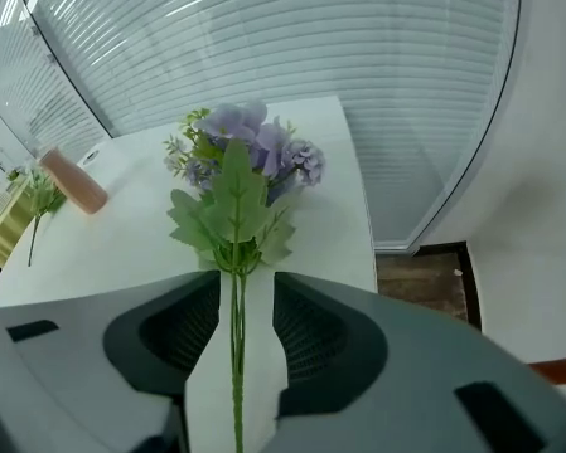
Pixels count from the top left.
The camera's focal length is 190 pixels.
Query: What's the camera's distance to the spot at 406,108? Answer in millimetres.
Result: The depth is 322 millimetres.
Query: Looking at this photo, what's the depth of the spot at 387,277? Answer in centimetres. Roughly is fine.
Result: 99 centimetres or so.
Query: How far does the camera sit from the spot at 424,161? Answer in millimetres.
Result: 435 millimetres.
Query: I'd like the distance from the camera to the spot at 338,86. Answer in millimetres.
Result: Somewhere near 299 millimetres.
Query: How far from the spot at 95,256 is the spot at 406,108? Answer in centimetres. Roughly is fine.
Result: About 62 centimetres.
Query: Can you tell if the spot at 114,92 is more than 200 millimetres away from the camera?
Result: Yes.
